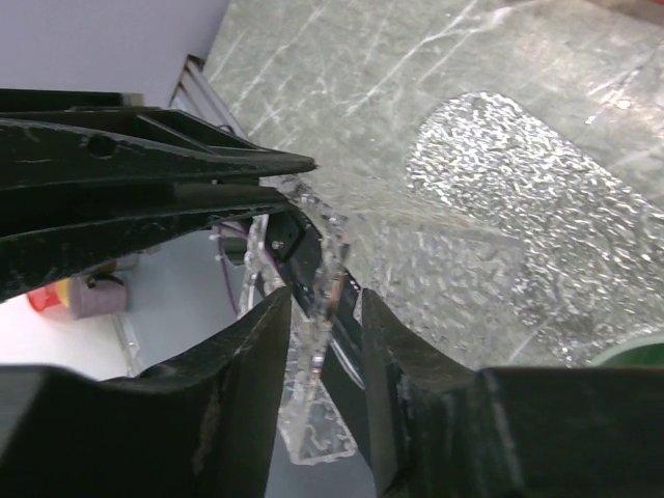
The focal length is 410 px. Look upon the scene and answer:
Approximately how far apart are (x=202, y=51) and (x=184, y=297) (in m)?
0.40

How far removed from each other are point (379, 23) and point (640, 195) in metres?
0.28

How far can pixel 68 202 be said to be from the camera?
15.2 centimetres

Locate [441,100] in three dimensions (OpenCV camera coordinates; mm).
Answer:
(89, -129, 357)

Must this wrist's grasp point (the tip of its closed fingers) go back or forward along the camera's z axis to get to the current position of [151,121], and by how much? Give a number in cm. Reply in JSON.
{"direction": "forward", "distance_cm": 2.7}

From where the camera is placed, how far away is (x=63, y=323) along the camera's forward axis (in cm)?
226.3

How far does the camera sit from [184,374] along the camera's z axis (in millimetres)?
71

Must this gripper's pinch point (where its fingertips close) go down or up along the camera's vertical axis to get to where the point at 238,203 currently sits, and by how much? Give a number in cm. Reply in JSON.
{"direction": "up", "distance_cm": 3.6}

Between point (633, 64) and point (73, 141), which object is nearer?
point (73, 141)

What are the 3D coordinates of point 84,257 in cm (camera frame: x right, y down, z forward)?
(-9.3, 0.4, 14.8)

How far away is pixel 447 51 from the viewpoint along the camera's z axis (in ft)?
1.16

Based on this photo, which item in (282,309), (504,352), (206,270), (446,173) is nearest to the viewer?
(282,309)

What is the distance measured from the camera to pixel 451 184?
0.35m

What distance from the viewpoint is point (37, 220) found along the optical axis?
0.469 ft

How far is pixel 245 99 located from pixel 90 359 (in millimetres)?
2268

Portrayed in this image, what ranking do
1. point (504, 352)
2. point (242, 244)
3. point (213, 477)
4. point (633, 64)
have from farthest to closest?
point (242, 244) > point (504, 352) > point (633, 64) > point (213, 477)

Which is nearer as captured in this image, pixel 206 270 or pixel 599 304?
pixel 599 304

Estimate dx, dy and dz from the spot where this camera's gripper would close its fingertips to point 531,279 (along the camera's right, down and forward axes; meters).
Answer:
(0.150, 0.006, 0.157)

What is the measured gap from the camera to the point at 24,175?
0.13m

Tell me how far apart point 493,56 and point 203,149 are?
0.27 metres

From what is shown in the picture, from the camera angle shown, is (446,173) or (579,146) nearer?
(579,146)

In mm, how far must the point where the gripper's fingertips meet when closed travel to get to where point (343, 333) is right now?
294

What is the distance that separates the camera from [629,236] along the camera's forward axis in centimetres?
26.5

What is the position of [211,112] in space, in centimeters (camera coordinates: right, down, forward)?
(-19.3, -20.2, 61.0)

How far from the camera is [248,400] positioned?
7.9 centimetres

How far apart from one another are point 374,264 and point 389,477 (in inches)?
13.30

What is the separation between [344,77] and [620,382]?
444mm
